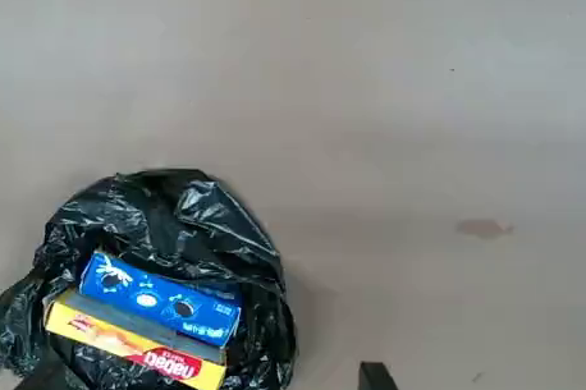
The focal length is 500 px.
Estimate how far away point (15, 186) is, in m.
0.585
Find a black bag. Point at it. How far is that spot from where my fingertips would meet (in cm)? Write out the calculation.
Where the fingertips would meet: pixel (215, 370), depth ~ 15.6 cm
Black bag: pixel (175, 224), depth ~ 49.9 cm
Ahead = object depth - fingertip depth = 49.9 - 15.6 = 34.3 cm
Right of the fingertips ~ -5.7 cm
Down from the fingertips ~ -3.5 cm
Straight-line distance = sqrt(ahead**2 + right**2 + down**2) = sqrt(34.3**2 + (-5.7)**2 + (-3.5)**2) = 34.9 cm
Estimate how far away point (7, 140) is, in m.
0.572
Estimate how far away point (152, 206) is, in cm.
49.3
